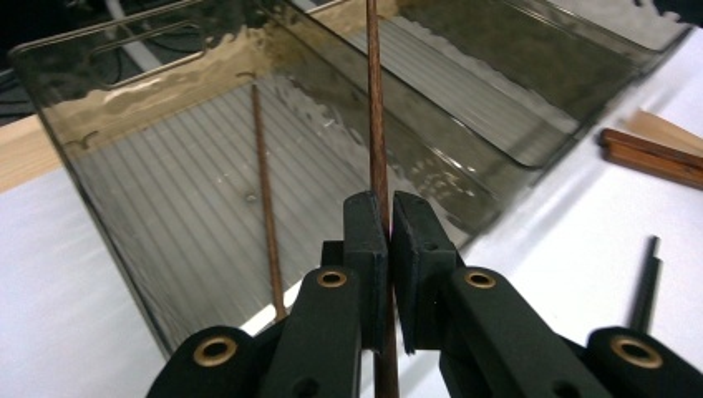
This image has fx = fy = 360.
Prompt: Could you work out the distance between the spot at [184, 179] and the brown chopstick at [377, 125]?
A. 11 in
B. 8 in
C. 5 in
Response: B

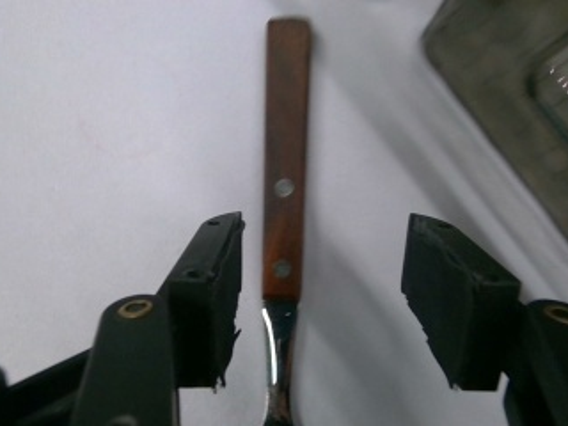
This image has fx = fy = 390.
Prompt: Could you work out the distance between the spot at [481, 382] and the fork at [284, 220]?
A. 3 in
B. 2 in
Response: A

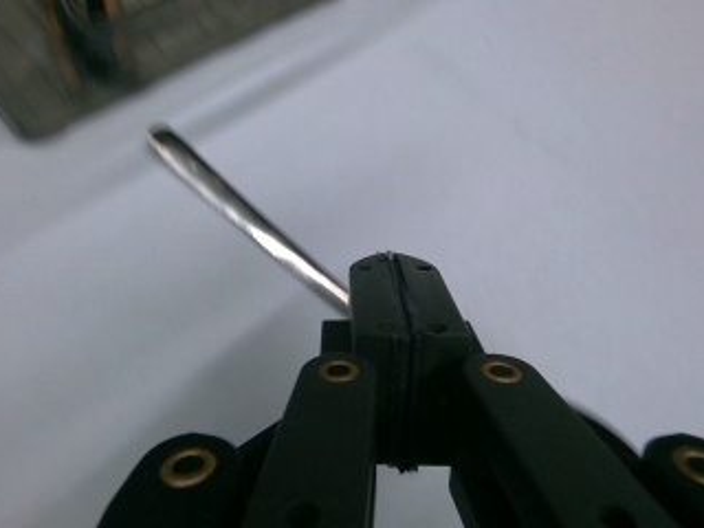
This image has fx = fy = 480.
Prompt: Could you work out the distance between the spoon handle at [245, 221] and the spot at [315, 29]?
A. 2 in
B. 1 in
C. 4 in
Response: C

